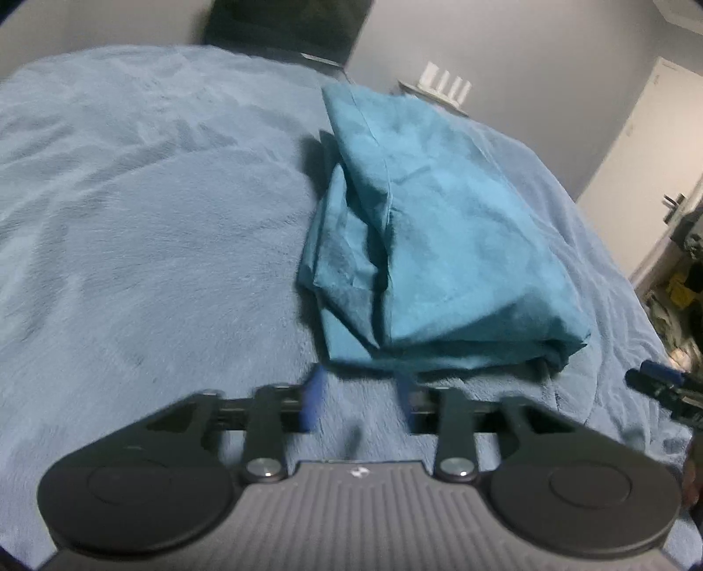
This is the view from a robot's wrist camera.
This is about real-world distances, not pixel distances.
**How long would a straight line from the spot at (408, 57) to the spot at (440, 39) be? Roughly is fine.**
~241 millimetres

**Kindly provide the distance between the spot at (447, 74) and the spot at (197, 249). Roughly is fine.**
It's about 1935 millimetres.

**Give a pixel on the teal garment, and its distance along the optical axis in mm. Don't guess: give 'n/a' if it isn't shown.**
(440, 246), 256 millimetres

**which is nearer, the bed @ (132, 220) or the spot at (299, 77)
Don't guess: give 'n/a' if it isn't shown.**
The bed @ (132, 220) is in front.

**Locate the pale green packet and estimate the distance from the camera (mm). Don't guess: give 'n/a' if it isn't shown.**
n/a

